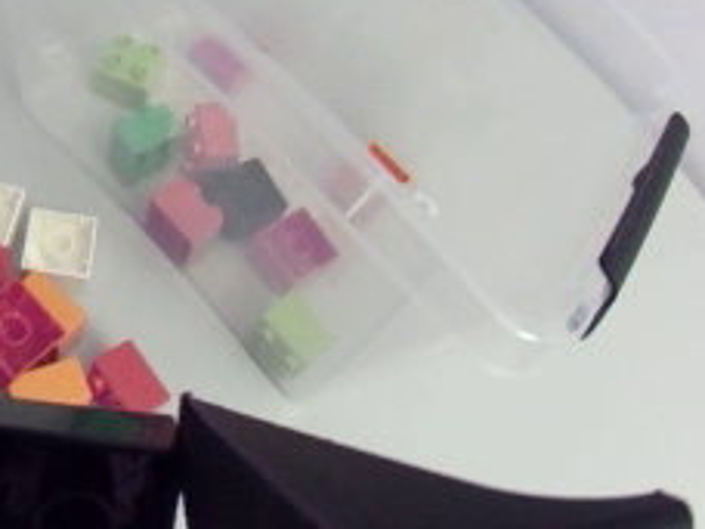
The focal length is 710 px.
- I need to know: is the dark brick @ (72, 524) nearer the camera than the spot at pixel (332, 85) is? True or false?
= True.
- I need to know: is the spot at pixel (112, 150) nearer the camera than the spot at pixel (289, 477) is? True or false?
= False.
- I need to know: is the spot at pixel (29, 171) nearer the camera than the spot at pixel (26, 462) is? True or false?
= False.
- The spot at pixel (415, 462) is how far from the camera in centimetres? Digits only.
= 35.3
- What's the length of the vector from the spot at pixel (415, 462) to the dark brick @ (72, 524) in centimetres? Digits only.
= 27.6
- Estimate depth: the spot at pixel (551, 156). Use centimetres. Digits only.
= 33.9
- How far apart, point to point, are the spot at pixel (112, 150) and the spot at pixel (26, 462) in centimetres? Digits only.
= 23.7
